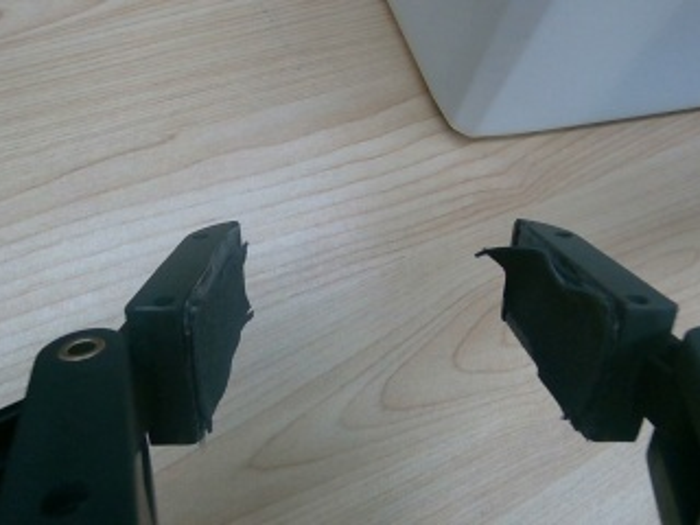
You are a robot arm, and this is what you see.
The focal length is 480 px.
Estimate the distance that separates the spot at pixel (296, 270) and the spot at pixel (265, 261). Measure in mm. Roughly 12 mm.
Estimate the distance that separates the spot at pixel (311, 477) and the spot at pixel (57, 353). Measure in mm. Roughly 99 mm.
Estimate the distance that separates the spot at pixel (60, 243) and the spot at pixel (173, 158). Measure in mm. Roughly 53 mm.
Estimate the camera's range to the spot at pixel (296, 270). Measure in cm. Roughly 17.6 cm.
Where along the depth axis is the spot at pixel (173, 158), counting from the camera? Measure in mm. Roughly 189 mm.
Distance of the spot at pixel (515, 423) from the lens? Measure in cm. Roughly 16.4 cm.
